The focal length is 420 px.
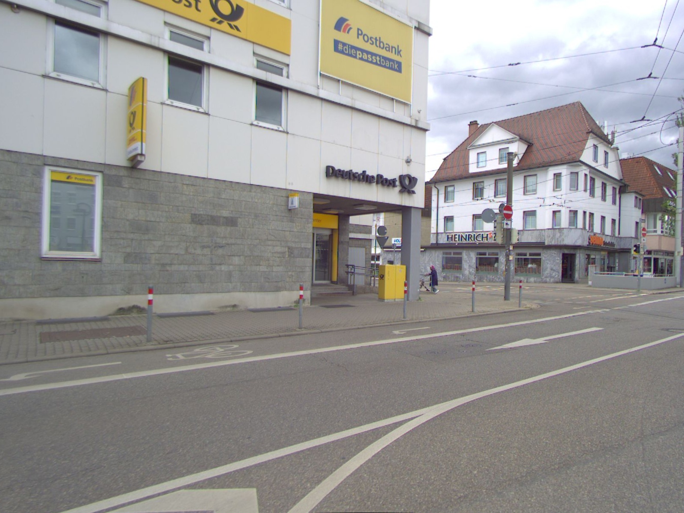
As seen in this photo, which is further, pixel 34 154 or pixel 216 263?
pixel 216 263

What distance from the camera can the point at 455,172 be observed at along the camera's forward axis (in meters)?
41.3

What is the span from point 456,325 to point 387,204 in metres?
7.41

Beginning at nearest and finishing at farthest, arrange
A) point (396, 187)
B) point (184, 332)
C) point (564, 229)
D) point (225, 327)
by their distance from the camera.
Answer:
1. point (184, 332)
2. point (225, 327)
3. point (396, 187)
4. point (564, 229)

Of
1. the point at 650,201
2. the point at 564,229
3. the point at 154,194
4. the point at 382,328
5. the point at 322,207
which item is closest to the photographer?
the point at 382,328

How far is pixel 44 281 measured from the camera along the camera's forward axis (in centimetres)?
951

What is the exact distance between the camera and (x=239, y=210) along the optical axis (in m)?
11.9

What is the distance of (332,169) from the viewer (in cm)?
1346

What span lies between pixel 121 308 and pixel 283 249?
14.6ft

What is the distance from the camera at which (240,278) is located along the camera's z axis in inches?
470

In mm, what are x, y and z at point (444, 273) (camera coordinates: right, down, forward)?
(10381, 1676, 41862)

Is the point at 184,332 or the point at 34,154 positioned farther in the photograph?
the point at 34,154

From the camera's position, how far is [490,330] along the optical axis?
940 centimetres

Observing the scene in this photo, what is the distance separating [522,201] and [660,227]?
22.2 metres

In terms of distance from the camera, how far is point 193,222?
1120 centimetres

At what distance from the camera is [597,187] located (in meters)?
36.9

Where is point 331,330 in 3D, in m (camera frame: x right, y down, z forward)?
(-0.21, 1.57, 9.32)

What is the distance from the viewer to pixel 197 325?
917 cm

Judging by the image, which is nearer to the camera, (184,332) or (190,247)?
(184,332)

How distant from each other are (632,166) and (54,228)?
5700 cm

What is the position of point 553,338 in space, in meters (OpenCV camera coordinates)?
(4.38, 1.62, 8.43)

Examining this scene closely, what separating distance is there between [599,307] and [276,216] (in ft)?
37.7

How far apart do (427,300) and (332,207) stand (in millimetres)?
5649
